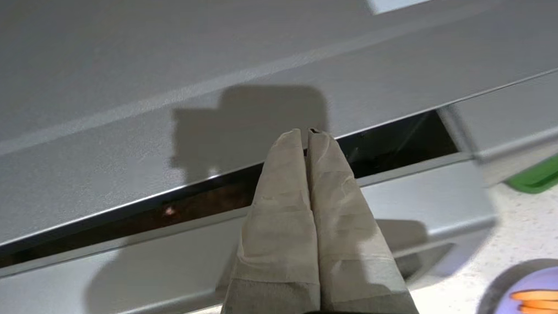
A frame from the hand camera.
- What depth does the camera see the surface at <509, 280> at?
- 38.2 cm
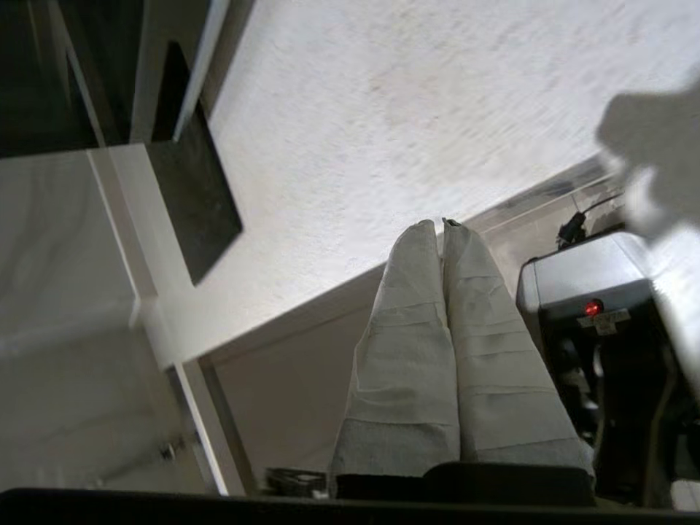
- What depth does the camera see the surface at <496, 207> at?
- 19.8 cm
